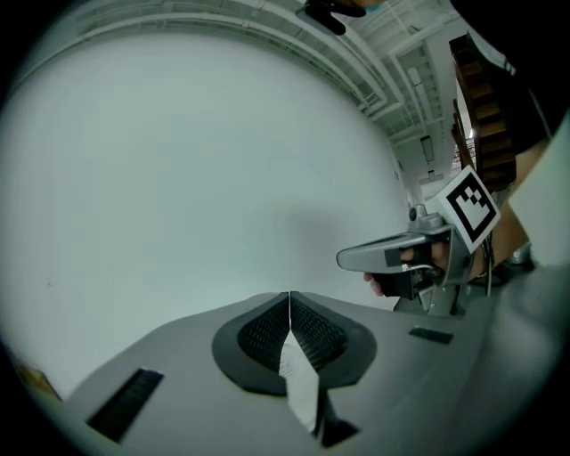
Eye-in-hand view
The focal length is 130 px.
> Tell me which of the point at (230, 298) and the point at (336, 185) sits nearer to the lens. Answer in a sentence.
Out of the point at (230, 298) and the point at (336, 185), closest to the camera is the point at (230, 298).
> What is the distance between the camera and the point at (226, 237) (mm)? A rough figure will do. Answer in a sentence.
The distance from the camera to the point at (226, 237) comes out to 334 mm.
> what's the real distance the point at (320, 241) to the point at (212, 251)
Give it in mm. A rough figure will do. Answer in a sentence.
The distance of the point at (320, 241) from the point at (212, 251) is about 368 mm.
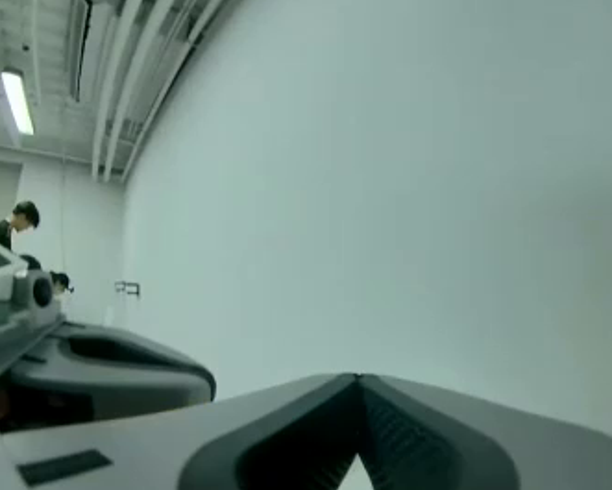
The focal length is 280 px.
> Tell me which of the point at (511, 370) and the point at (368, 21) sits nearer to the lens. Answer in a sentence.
Out of the point at (511, 370) and the point at (368, 21), closest to the camera is the point at (511, 370).
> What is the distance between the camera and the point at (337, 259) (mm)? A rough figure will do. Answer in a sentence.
The distance from the camera to the point at (337, 259) comes out to 467 mm.
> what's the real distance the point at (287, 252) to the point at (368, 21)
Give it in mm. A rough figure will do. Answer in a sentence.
The distance of the point at (287, 252) from the point at (368, 21) is about 505 mm.
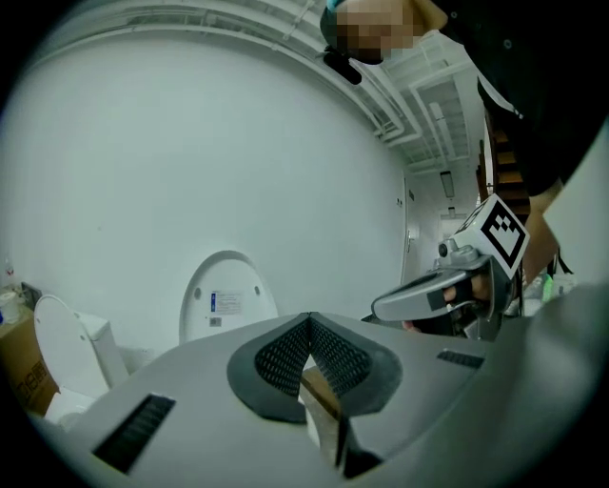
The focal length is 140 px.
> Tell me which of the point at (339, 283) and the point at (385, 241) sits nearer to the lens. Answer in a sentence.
Out of the point at (339, 283) and the point at (385, 241), closest to the camera is the point at (339, 283).
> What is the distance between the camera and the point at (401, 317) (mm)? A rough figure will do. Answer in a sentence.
The distance from the camera to the point at (401, 317) comes out to 113 mm.
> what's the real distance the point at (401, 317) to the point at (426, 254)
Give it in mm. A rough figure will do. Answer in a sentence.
The distance of the point at (401, 317) from the point at (426, 254) is about 3741 mm.
